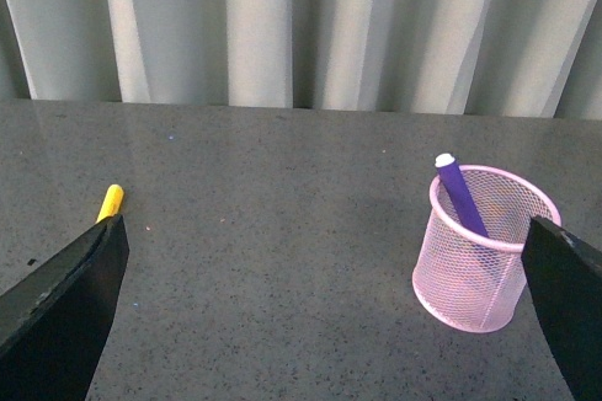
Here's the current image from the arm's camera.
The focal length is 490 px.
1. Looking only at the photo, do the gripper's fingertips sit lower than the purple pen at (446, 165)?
yes
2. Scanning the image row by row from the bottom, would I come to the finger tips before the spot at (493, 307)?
no
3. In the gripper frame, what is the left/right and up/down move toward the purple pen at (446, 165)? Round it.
right by 12 centimeters, down by 13 centimeters
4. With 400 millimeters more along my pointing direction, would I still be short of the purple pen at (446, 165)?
no
